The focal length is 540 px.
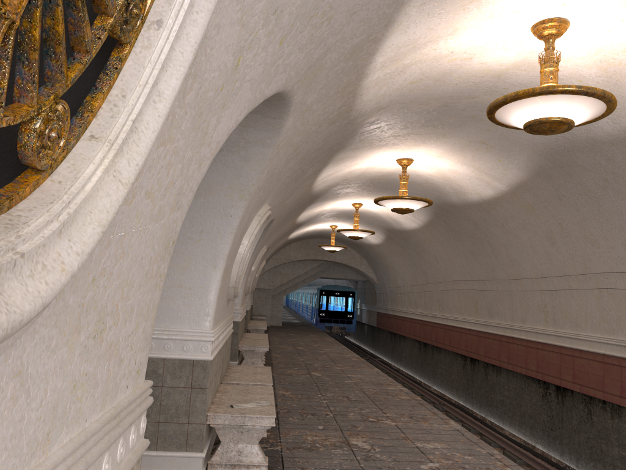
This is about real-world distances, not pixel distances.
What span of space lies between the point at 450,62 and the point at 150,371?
4.02 meters

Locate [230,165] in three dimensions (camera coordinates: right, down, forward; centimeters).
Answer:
(-67, -56, 437)

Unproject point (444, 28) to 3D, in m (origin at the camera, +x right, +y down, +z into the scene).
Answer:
(1.06, -1.67, 4.39)

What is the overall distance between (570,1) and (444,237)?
940 centimetres

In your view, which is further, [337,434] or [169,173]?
[337,434]

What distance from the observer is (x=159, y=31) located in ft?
3.36

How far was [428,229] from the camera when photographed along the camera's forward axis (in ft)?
45.5

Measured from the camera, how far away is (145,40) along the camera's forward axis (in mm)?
1020

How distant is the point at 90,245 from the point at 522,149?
7.58 metres

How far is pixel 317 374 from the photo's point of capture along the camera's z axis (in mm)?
10848

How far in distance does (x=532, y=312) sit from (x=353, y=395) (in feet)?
13.2

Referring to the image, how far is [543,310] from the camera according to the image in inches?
391

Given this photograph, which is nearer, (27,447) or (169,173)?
(27,447)

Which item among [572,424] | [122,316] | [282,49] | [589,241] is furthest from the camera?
[572,424]

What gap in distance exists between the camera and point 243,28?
1.81 m

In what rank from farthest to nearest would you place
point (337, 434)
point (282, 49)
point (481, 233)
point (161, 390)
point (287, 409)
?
point (481, 233) → point (287, 409) → point (337, 434) → point (161, 390) → point (282, 49)

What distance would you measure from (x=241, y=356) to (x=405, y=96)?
860cm

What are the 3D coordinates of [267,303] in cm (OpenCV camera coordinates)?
(-209, 315, 2482)

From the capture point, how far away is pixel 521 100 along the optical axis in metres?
4.33

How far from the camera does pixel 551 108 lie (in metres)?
4.29

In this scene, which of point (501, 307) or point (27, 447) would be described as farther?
point (501, 307)

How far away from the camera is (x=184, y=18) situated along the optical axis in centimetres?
107

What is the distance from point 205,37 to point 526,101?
3499 millimetres
